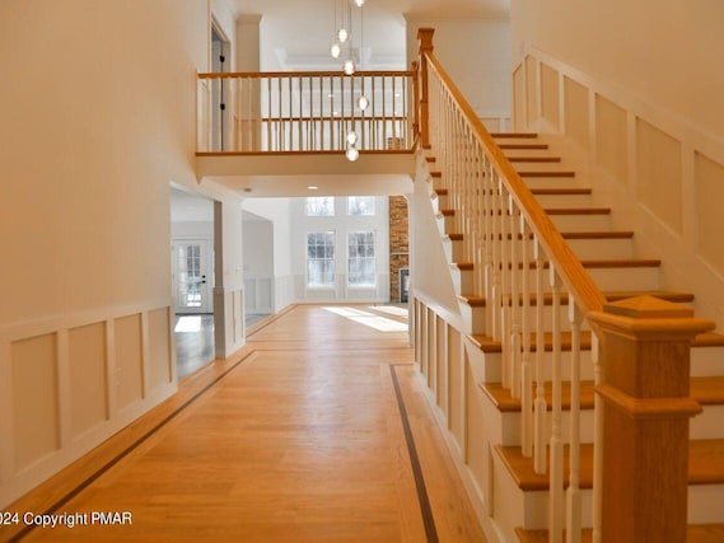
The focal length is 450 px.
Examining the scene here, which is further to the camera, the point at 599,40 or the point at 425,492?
the point at 599,40

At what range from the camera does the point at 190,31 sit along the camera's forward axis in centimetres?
492

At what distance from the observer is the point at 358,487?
2.50 metres

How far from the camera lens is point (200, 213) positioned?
10.4m

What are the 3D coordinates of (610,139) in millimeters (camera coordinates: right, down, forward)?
(1744, -929, 3084)

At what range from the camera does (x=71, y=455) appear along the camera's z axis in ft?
9.38

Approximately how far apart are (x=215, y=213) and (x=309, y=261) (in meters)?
7.71

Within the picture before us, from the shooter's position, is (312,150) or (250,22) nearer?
(312,150)

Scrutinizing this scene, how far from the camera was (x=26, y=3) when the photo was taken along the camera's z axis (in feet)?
8.22

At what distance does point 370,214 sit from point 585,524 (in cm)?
1221

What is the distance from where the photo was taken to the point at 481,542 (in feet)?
6.47

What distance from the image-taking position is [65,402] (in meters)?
2.79

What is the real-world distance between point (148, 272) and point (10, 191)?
1558mm

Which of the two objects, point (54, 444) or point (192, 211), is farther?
point (192, 211)

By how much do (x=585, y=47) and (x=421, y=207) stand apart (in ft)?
5.84

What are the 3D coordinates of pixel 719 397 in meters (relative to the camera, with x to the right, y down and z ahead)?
(1.41, 0.50, 1.71)

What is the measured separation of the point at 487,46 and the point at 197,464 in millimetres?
7200

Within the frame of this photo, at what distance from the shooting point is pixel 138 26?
12.2ft

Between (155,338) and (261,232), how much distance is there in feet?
23.6

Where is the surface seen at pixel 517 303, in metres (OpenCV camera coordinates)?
(0.57, 0.12, 1.61)

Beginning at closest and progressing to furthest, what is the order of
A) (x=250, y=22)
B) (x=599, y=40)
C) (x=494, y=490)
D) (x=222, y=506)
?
(x=494, y=490), (x=222, y=506), (x=599, y=40), (x=250, y=22)

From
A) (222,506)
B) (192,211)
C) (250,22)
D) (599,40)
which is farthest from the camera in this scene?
(192,211)

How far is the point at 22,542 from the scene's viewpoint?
2087 mm
